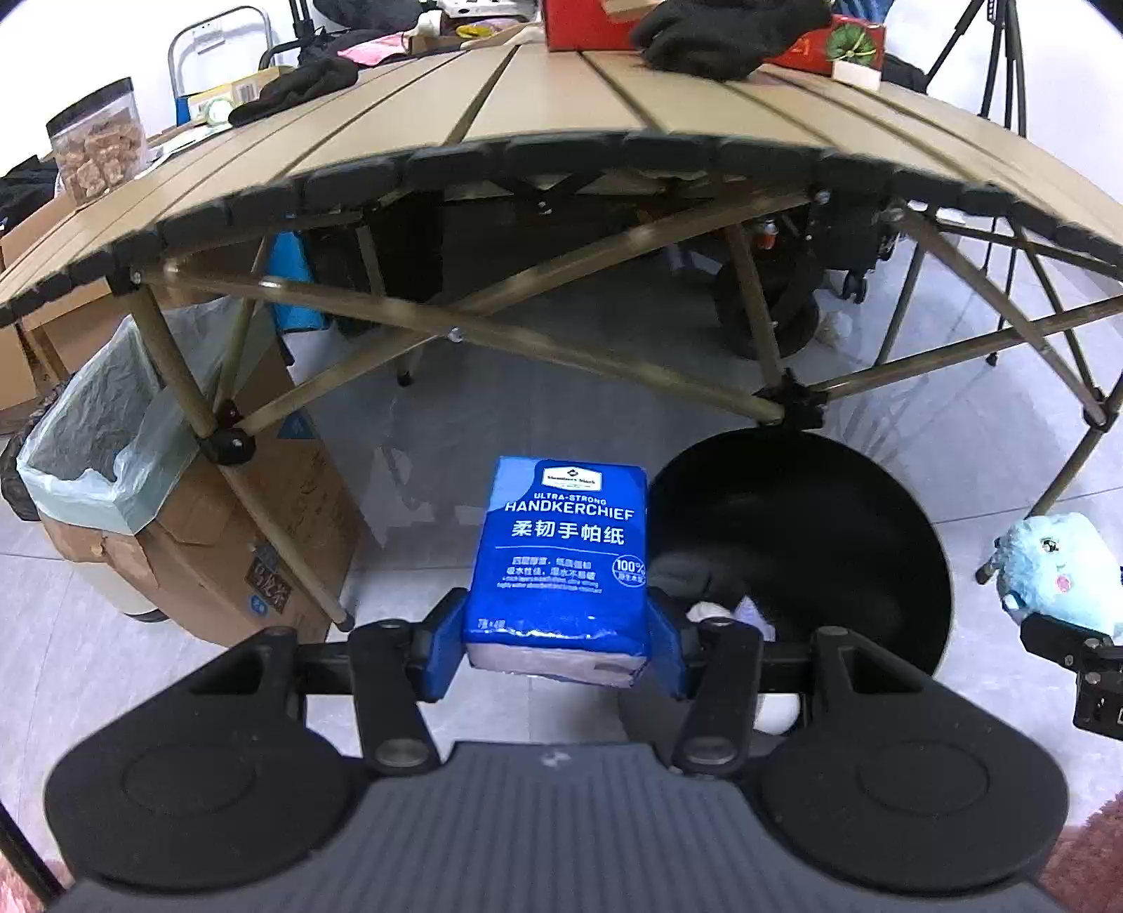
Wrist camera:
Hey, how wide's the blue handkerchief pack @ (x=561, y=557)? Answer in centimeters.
About 4.9 cm, judging by the image.
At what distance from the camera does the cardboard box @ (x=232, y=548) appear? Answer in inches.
Roughly 14.9 in from the viewpoint.
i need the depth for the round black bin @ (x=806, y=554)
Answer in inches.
Its depth is about 16.0 in.
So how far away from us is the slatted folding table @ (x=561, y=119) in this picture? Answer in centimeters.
13.6 cm.
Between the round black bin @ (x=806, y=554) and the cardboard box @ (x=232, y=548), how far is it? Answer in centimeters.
It comes to 48.6 cm.
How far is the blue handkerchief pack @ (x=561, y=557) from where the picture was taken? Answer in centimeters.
Roughly 14.9 cm from the viewpoint.
